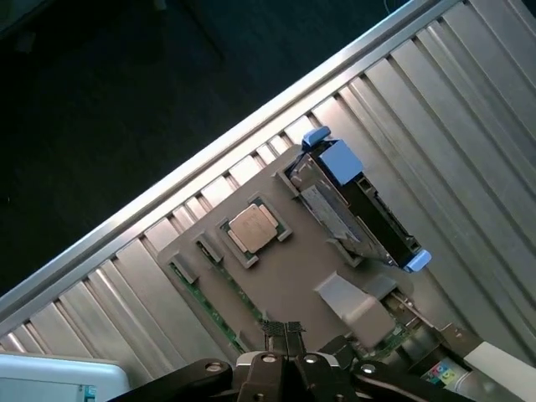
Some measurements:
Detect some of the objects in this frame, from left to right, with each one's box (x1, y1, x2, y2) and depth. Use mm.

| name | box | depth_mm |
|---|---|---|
| green ram module | [170, 263, 245, 353] | 348 |
| green ram module | [196, 241, 264, 322] | 354 |
| cpu processor | [229, 204, 278, 253] | 357 |

